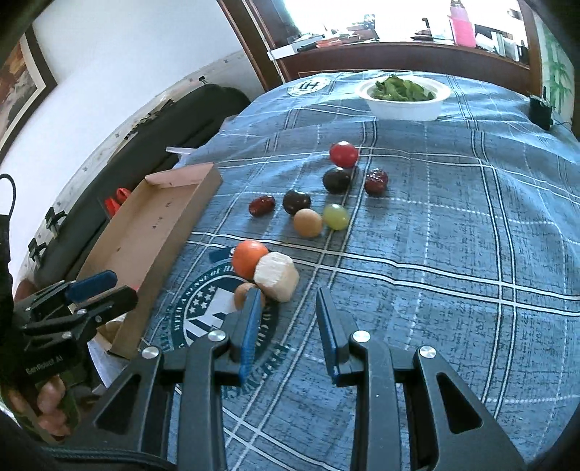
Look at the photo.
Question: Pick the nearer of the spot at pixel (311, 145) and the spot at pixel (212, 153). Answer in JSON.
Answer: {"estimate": "spot at pixel (311, 145)"}

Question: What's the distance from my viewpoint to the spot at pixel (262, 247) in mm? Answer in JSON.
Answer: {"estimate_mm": 189}

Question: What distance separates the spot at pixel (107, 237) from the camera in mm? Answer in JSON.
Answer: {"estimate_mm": 318}

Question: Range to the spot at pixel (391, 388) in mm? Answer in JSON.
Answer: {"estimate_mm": 51}

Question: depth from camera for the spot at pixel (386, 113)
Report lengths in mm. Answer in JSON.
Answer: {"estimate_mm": 250}

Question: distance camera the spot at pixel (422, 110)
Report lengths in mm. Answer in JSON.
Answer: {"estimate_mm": 216}

